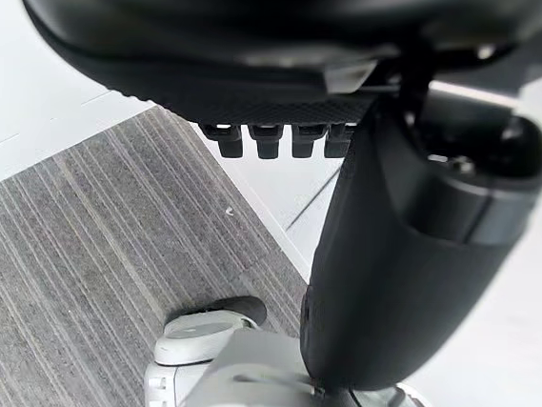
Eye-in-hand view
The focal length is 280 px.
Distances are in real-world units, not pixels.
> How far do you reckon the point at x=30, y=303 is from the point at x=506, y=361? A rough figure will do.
724 millimeters
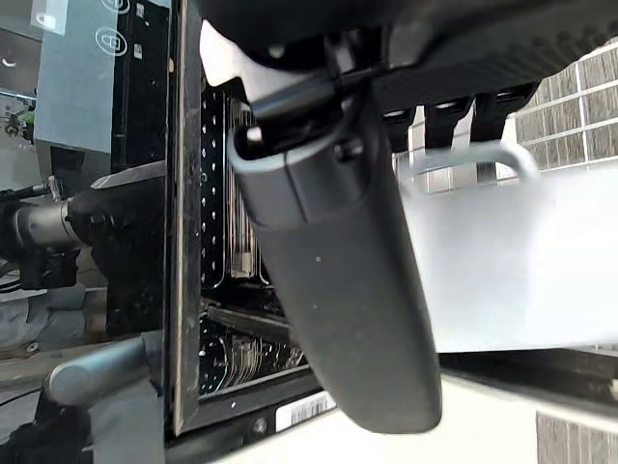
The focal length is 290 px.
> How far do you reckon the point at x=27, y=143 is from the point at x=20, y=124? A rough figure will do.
10 millimeters
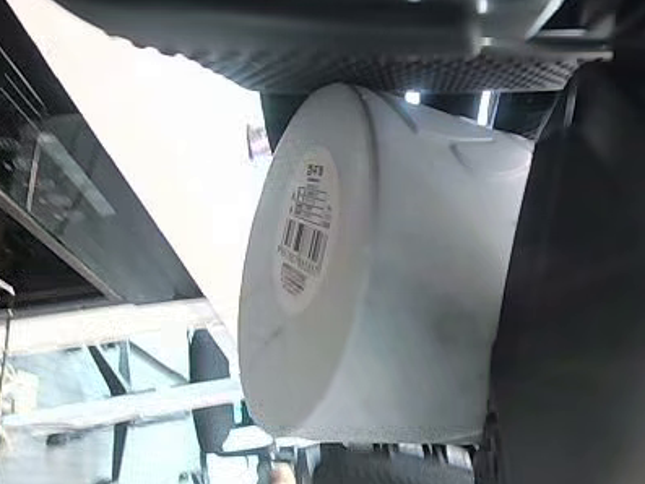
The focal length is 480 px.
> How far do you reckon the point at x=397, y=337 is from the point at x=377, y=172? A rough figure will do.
23 millimeters
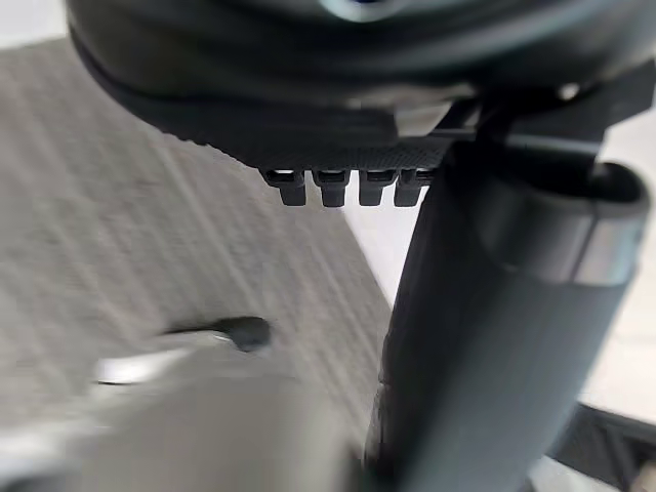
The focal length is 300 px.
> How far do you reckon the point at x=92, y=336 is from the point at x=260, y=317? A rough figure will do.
270 millimeters
